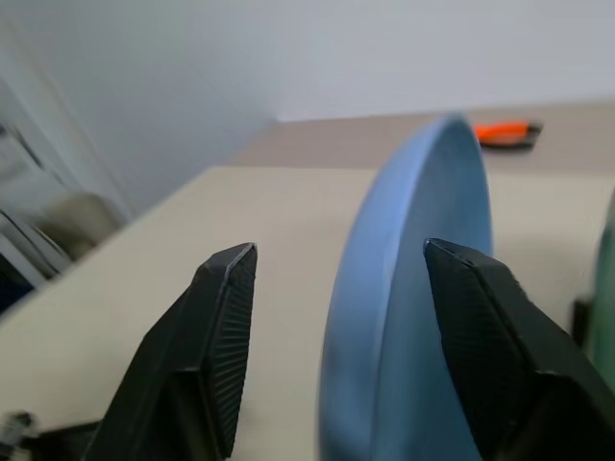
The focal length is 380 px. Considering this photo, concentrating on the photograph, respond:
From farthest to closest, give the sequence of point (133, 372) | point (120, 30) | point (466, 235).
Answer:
point (120, 30) > point (466, 235) > point (133, 372)

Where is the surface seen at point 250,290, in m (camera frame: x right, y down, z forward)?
(-0.012, 0.014, 0.085)

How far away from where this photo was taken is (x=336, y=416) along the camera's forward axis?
0.264ft

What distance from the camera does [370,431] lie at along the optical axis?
0.077 metres

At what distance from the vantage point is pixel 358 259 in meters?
0.091

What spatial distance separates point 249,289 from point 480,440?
5.4 cm

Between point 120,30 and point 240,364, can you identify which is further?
point 120,30

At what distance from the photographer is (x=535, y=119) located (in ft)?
1.580

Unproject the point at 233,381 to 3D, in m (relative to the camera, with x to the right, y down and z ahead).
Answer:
(-0.013, 0.028, 0.071)

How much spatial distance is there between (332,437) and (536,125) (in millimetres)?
495

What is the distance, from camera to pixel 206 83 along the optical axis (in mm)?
842

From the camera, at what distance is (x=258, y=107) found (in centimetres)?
82.1

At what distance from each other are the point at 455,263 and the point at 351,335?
0.027m

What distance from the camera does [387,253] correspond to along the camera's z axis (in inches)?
3.48

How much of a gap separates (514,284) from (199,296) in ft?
0.194

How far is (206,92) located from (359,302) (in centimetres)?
87.0

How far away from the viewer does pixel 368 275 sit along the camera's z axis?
0.289 feet

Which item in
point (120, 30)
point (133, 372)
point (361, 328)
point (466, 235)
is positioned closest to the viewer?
point (133, 372)

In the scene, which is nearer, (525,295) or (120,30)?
(525,295)

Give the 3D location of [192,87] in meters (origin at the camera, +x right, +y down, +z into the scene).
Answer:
(-0.252, -0.327, 0.866)

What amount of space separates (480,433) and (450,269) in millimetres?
32

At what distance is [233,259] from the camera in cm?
8.0
